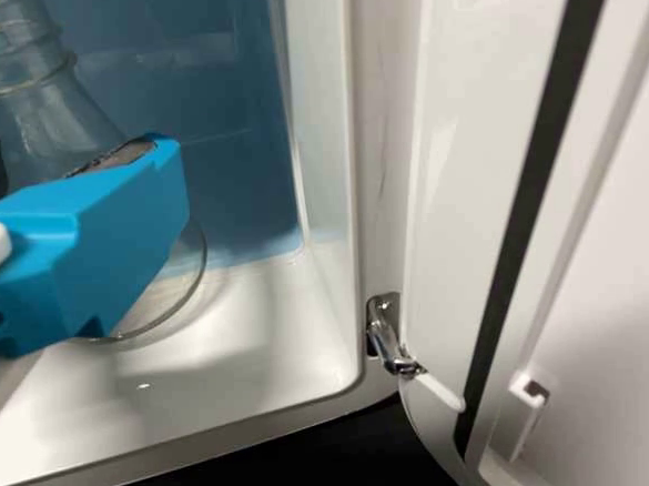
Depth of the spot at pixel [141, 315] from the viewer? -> 23.1 centimeters
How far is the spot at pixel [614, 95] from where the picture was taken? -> 7.4 centimeters
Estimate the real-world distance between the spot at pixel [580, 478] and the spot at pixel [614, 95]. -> 10.6 centimeters
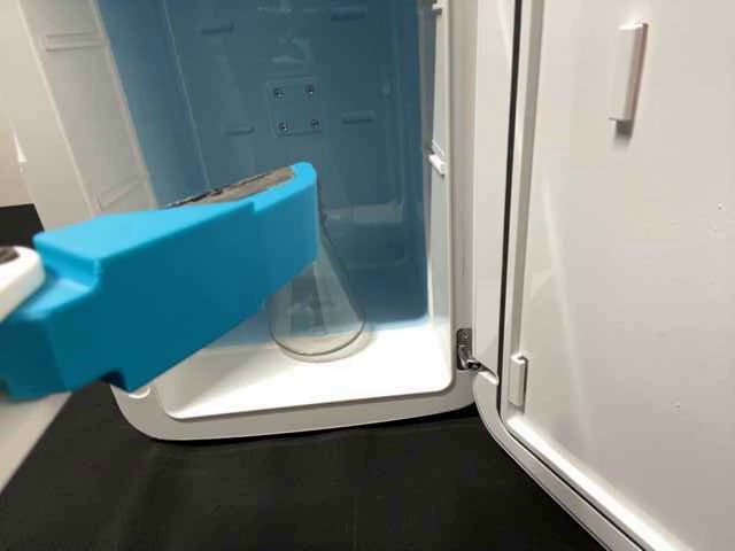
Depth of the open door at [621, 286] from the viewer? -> 22.6 centimeters
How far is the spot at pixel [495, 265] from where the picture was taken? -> 29.5 centimeters
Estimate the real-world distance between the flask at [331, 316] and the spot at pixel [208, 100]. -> 23.0 centimeters
